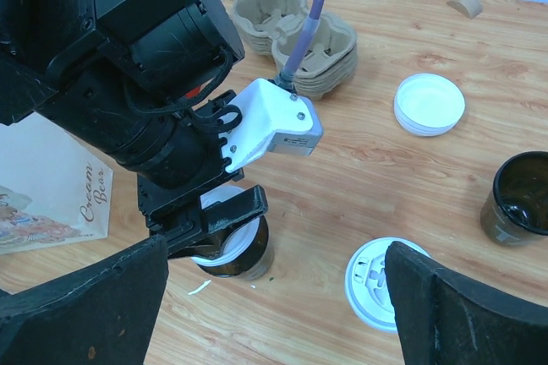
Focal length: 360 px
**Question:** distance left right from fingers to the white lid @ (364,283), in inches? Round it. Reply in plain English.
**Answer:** Roughly 3 inches to the right for the white lid @ (364,283).

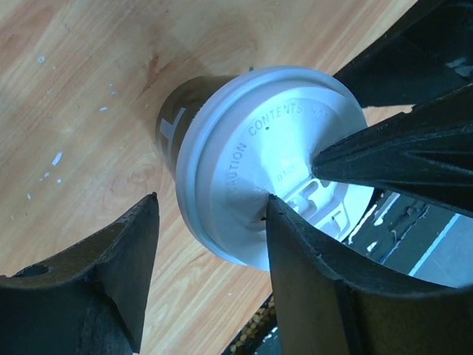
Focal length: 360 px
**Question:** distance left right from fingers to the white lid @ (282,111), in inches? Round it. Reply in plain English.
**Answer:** Roughly 1 inch to the right for the white lid @ (282,111).

